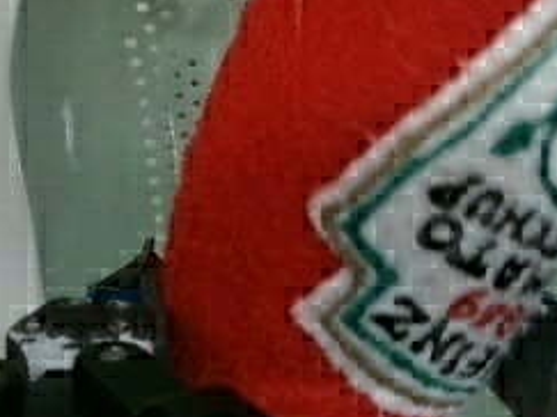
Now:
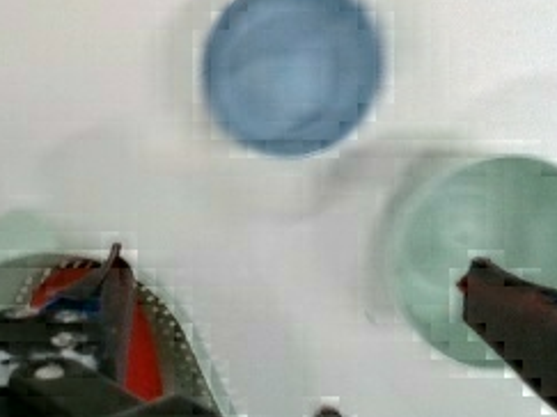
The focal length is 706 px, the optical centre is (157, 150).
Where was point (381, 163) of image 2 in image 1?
out of view
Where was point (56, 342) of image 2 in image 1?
on the gripper
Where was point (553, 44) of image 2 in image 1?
out of view
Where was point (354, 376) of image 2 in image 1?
out of view
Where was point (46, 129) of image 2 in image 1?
out of view
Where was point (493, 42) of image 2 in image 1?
out of view
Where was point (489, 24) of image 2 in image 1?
out of view
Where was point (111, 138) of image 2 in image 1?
out of view
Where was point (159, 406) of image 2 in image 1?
on the gripper
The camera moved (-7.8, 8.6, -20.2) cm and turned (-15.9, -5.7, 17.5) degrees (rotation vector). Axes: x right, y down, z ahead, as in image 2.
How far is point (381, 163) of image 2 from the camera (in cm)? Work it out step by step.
Same point in image 1: out of view, so can't triangulate
Depth by eye ~ 46.7 cm
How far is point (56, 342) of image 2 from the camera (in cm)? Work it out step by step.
Same point in image 1: it moves with the camera, so can't triangulate
Depth by eye ~ 11.4 cm
